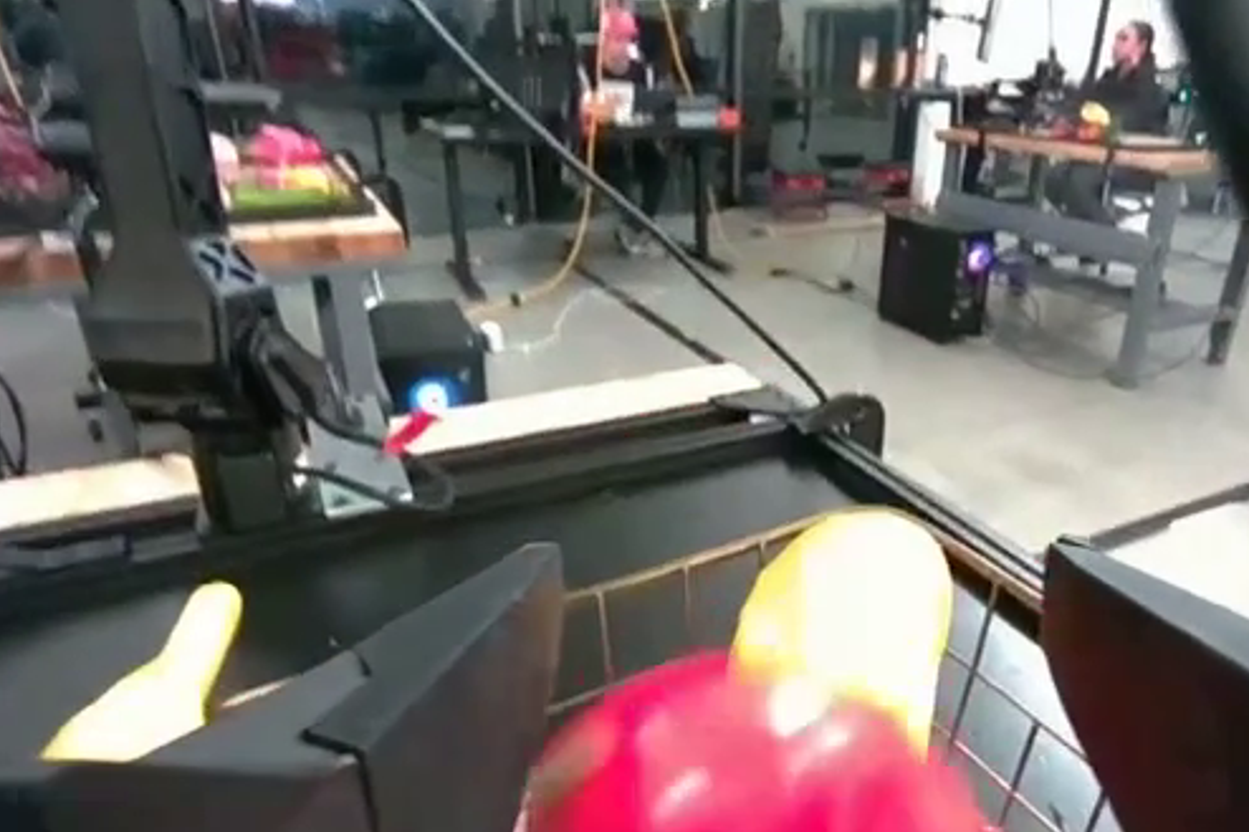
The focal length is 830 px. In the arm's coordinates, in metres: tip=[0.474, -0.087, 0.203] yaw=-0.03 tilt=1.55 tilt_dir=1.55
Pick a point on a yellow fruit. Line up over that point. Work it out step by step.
Yellow fruit: pixel (848, 593)
Where the gripper would land: below the image
Gap right in the image: about 0.022 m
Gap up in the image: about 0.113 m
Image right, in the arm's axes = (cos(yaw), sin(yaw)) = (cos(-0.03), sin(-0.03)) = (1.000, -0.030)
Image up, in the arm's axes = (-sin(yaw), cos(yaw)) = (0.030, 1.000)
Move = gap right * image right + gap up * image up = 0.022 * (1.000, -0.030) + 0.113 * (0.030, 1.000) = (0.025, 0.112) m
Target = tip + move = (0.474, -0.087) + (0.025, 0.112) = (0.499, 0.025) m
Length of the move = sqrt(0.025^2 + 0.112^2) = 0.115 m
Already lined up (within 0.02 m)? 0.115 >= 0.02, so no
